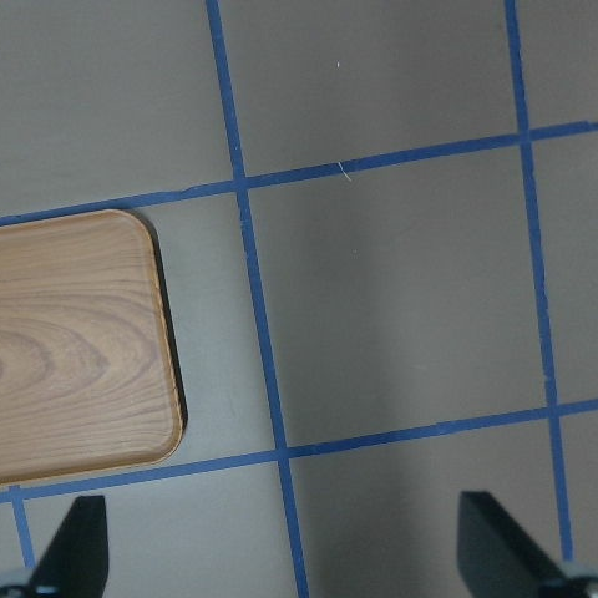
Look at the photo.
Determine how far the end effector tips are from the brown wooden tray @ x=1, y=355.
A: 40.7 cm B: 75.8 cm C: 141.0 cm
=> A: 40.7 cm
